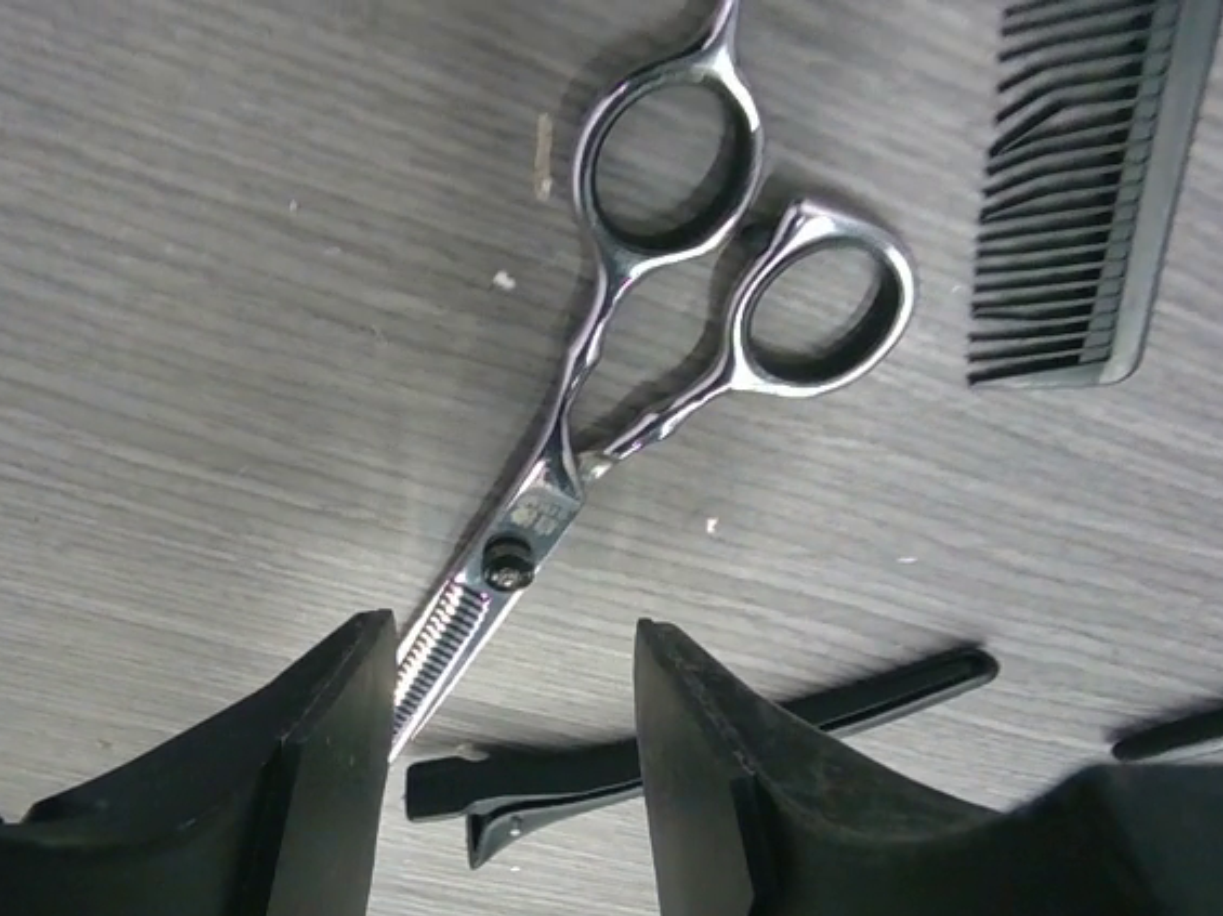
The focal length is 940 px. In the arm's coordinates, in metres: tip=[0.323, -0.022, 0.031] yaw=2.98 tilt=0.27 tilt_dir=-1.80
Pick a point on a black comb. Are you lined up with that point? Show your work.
Black comb: pixel (1083, 195)
Where the gripper would land: (507, 583)
Error right in the picture: about 0.078 m
Error up in the picture: about 0.065 m
Picture right, in the arm's axes = (cos(yaw), sin(yaw)) = (cos(2.98), sin(2.98)) = (-0.987, 0.161)
Picture up, in the arm's axes = (-sin(yaw), cos(yaw)) = (-0.161, -0.987)
Move = error right * picture right + error up * picture up = 0.078 * (-0.987, 0.161) + 0.065 * (-0.161, -0.987) = (-0.087, -0.052) m
Goal = tip + move = (0.323, -0.022) + (-0.087, -0.052) = (0.236, -0.074) m
Distance to move = sqrt((-0.087)^2 + (-0.052)^2) = 0.101 m
Lined up (within 0.02 m)? 0.101 >= 0.02, so no
